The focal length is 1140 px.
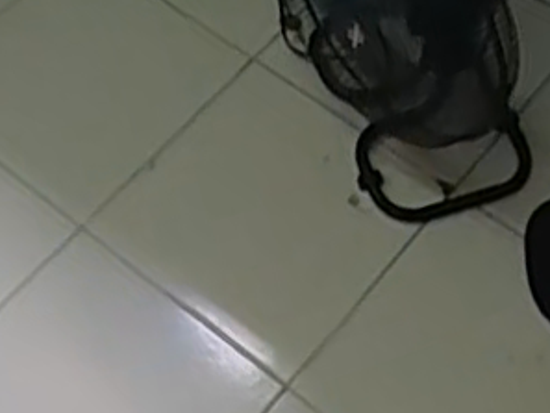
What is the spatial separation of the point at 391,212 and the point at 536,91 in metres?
0.268

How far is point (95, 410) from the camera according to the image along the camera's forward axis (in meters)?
1.231

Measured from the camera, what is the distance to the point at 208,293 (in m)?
1.300

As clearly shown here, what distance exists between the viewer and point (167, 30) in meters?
1.576

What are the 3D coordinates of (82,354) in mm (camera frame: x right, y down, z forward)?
(-212, 162, 1267)

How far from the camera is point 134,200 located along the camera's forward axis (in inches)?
52.86

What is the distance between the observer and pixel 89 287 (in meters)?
1.310

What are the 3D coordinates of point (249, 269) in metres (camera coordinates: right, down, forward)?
(-0.030, 0.072, 1.312)

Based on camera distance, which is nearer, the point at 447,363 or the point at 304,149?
the point at 447,363

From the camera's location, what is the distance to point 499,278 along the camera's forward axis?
1.266 meters

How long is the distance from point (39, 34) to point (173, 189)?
16.89 inches

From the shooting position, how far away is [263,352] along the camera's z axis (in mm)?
1251

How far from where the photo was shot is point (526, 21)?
1.471 metres

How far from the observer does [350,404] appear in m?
1.209

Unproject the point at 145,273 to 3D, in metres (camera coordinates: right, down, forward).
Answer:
(-0.149, 0.076, 1.317)

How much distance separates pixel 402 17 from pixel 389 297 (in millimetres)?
317

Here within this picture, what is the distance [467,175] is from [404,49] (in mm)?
170

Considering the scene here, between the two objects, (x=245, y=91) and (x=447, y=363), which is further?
(x=245, y=91)

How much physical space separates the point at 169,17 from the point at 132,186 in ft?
1.094

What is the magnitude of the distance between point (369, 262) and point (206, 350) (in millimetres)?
211
